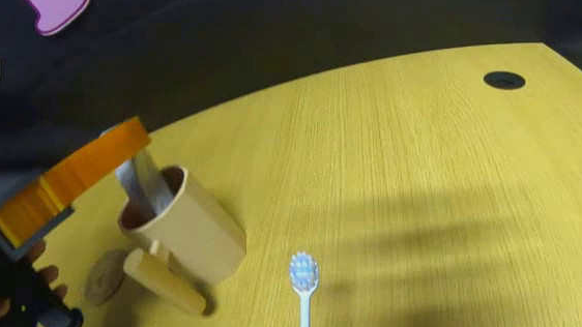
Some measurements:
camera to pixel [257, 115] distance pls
52 cm
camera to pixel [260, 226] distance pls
33 cm
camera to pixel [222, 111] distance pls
60 cm
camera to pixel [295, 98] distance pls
52 cm
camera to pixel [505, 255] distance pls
20 cm
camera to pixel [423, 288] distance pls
21 cm
